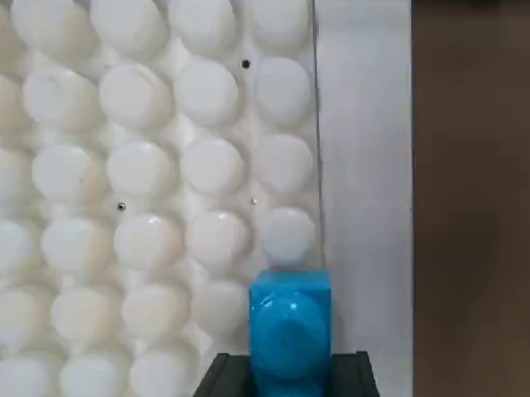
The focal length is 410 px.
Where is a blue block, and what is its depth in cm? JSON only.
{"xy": [290, 303], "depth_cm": 12.6}
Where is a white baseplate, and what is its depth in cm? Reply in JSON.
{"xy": [150, 161], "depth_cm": 17.4}
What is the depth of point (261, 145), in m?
0.175
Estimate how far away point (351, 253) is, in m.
0.205
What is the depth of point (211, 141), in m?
0.173
